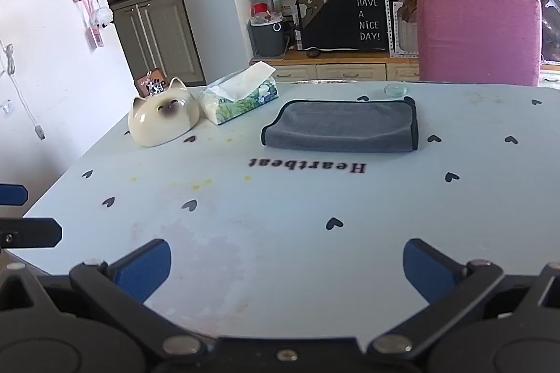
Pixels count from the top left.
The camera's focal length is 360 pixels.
Q1. Taking x to grow rightward, would the offset dx = x_centre - x_object for the cream cat-shaped ceramic be negative or positive?
A1. positive

Q2. On a centred gripper, which side is a bumper pad against the cream cat-shaped ceramic least needed, left or right?
A2. right

